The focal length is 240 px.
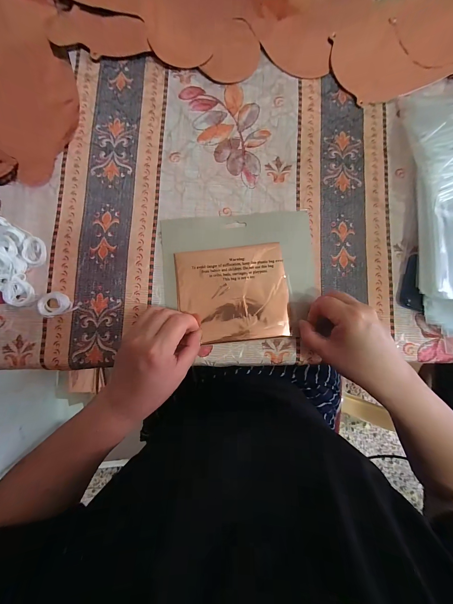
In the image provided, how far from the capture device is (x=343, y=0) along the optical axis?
1.113ft

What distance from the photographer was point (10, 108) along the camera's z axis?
30.6 centimetres

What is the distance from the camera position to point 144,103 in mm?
325

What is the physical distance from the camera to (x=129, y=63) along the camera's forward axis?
329mm

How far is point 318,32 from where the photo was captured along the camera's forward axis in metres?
0.34

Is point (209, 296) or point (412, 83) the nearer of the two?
point (209, 296)

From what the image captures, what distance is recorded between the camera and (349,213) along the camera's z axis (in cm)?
32.1

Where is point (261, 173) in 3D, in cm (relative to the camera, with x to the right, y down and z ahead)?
(4.8, -17.6, 32.3)

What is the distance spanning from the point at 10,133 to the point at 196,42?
0.28 meters

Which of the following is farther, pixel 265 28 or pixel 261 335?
pixel 265 28

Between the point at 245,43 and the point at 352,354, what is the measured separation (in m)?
0.44

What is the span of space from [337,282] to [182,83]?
35.0 centimetres

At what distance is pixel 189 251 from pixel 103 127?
0.676ft

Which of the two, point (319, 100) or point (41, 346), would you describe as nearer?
point (41, 346)

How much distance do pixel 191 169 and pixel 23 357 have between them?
1.038ft

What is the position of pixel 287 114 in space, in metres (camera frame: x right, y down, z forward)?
(0.086, -0.264, 0.332)

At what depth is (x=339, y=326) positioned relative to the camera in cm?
24.2

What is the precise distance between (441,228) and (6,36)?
2.074 ft

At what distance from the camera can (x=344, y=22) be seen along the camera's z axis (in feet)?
1.10

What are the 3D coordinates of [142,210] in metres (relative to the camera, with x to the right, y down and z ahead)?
(-0.111, -0.120, 0.310)

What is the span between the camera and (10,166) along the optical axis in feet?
0.95
